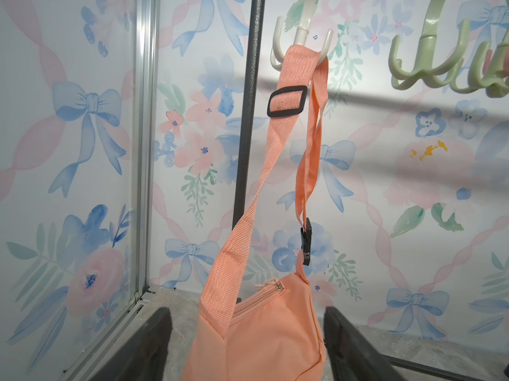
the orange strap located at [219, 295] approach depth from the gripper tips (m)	0.07
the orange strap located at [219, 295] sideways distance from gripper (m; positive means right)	-0.03
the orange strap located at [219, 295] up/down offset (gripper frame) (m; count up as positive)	-0.08
